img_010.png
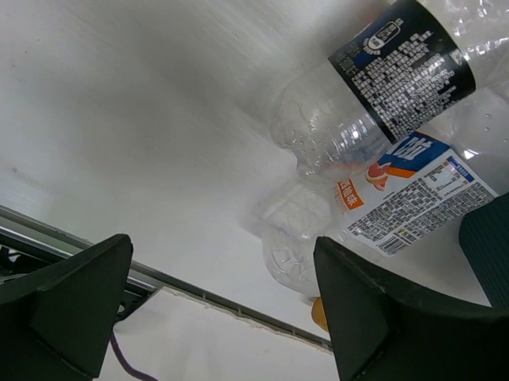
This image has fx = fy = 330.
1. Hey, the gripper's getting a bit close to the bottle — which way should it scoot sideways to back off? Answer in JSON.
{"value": "left"}
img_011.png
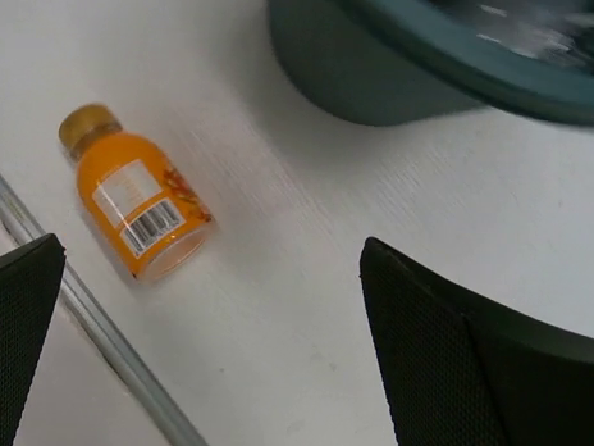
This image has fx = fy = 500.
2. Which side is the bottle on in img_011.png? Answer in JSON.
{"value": "left"}
